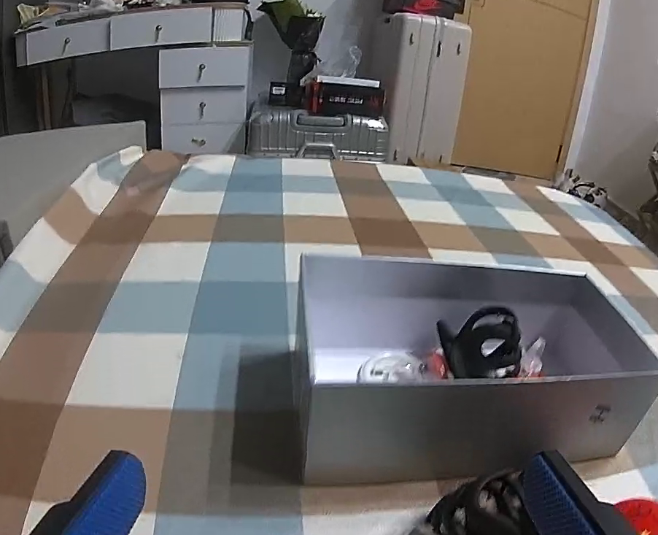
Determine the distance from the spot at 55,190 to the spot at 534,271. I need it in centimeters.

Best guess: 41.3 centimetres.

I want to know how far the spot at 55,190 is from the camera. I need it in centimeters.

Around 37.4 centimetres.

How far back from the lens is the spot at 556,175? I need it in centimeters.

232.3 centimetres.

